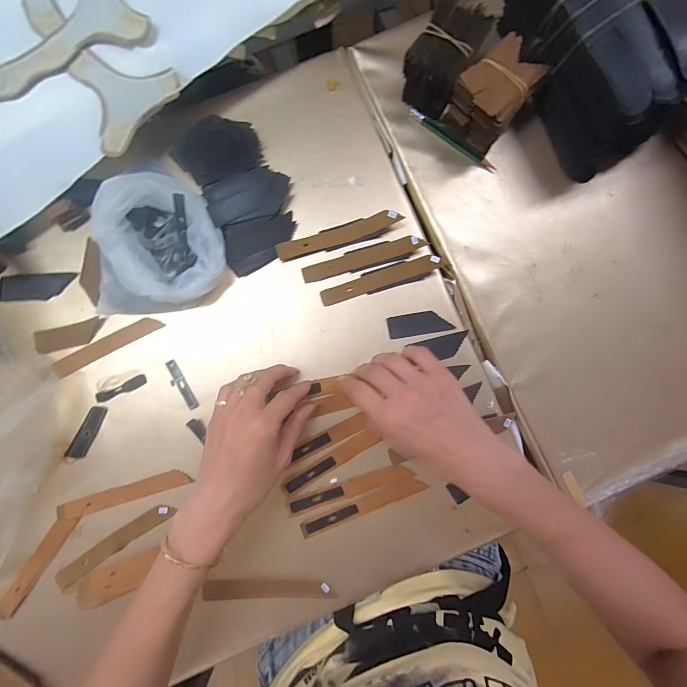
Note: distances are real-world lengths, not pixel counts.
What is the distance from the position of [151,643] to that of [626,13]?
610mm

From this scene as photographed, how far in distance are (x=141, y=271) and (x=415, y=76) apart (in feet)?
1.01

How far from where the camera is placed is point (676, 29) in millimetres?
279

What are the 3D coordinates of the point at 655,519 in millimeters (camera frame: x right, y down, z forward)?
(1048, 592, 1179)

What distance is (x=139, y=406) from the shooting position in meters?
0.35

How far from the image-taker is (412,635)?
31.1cm

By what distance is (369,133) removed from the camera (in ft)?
1.20

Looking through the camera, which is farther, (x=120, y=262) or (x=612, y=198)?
(x=612, y=198)

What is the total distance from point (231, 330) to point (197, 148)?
0.18 meters

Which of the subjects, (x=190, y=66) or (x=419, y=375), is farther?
(x=190, y=66)

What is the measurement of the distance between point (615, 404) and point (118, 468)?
19.90 inches

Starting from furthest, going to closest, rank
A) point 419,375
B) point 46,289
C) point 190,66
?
point 46,289 > point 190,66 > point 419,375

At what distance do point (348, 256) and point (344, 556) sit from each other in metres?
0.30

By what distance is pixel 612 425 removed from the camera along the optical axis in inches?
14.13

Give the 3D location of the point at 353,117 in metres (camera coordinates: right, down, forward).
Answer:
(0.010, -0.237, 0.367)

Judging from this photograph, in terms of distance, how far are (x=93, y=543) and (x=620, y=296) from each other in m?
0.58

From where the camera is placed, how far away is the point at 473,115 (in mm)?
325

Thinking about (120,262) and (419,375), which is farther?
(120,262)

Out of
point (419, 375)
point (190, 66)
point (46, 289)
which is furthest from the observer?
point (46, 289)

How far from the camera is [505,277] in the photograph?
14.19 inches

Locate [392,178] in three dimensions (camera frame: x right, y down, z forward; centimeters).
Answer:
(5.2, -17.3, 36.7)

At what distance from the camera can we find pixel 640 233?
36.5cm

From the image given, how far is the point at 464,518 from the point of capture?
34.8 centimetres
